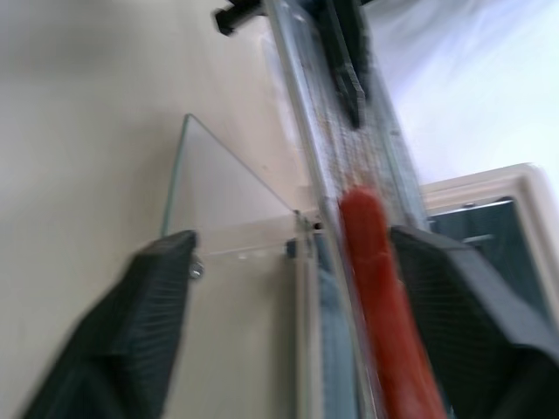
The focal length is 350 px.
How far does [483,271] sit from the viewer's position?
2.63 inches

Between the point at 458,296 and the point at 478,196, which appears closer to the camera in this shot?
the point at 458,296

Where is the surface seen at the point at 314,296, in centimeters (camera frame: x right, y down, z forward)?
(3.1, 6.8, 26.8)

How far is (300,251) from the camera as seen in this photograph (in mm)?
283

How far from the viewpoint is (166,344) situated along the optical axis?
72 millimetres

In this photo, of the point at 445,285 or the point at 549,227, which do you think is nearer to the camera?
the point at 445,285

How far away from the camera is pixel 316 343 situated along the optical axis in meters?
0.26

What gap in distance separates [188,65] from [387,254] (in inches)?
10.10

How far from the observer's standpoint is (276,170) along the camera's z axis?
1.294 ft

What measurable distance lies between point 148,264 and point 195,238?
29mm

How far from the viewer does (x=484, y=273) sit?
0.07 m

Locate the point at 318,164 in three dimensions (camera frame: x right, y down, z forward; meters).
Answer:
(0.014, -0.014, 0.109)

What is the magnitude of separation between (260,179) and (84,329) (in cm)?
30.0

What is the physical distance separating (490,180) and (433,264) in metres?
0.20

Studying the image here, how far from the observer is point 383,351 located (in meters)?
0.09

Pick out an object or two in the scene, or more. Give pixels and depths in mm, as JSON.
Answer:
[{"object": "sausage", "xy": [376, 289], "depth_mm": 95}]

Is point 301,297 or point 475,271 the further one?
point 301,297

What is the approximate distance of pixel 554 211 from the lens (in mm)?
202
